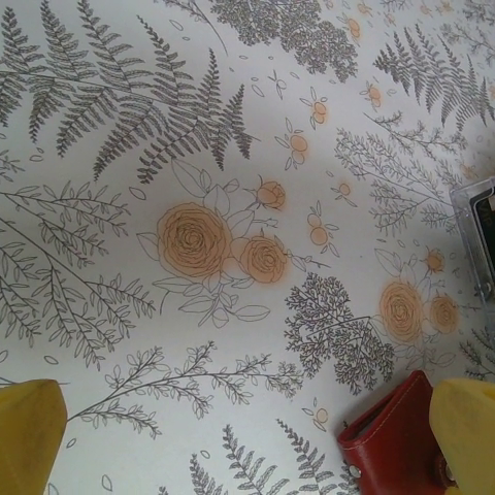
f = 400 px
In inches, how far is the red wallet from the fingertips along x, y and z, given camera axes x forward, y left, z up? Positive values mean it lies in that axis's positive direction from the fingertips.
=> (4.7, -2.8, -3.0)
